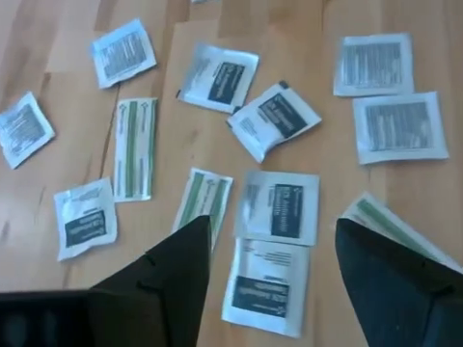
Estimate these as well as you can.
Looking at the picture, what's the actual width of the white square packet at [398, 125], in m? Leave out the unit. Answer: 0.057
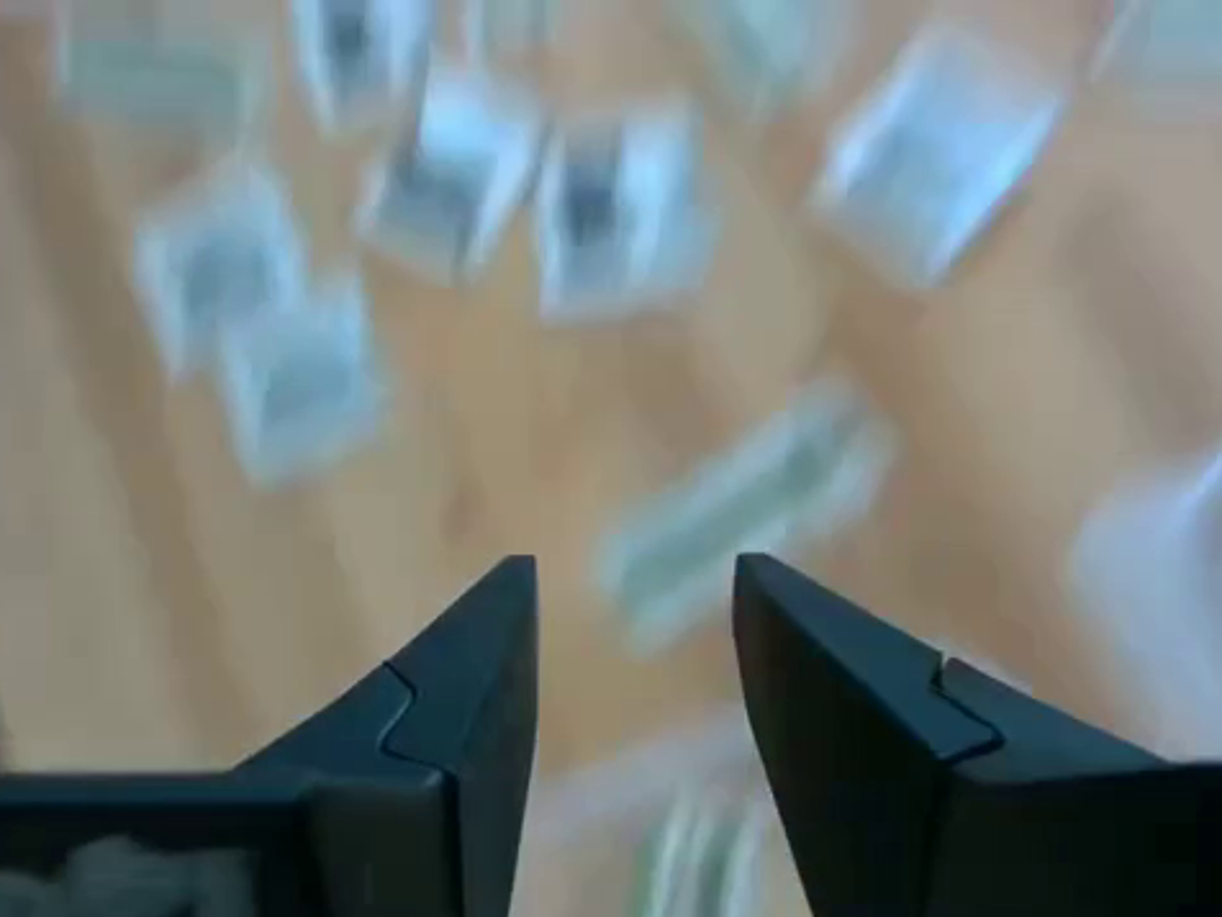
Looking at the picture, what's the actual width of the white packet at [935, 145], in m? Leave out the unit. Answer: 0.052
